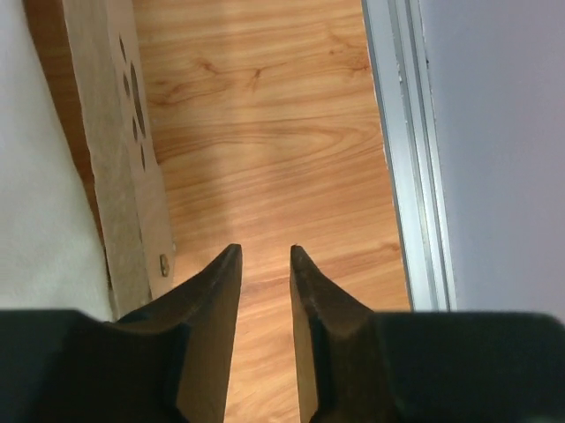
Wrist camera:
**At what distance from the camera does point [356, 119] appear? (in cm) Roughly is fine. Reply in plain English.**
Point [356, 119] lies at roughly 30 centimeters from the camera.

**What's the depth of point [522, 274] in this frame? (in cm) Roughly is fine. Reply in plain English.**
Relative to the camera, point [522, 274] sits at a depth of 31 centimeters.

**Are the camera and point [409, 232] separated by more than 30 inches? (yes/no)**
no

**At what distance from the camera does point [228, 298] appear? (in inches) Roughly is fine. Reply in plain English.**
From where the picture was taken, point [228, 298] is about 4 inches away.

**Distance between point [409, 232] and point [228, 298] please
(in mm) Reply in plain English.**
The vector from point [409, 232] to point [228, 298] has a length of 272 millimeters.

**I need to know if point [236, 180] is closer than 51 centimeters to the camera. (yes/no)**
yes

